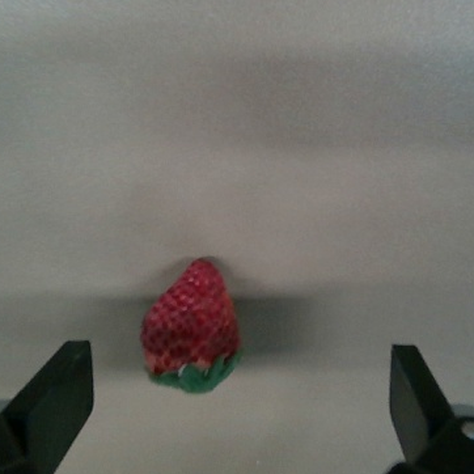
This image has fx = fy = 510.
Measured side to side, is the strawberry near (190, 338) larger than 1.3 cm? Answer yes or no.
yes
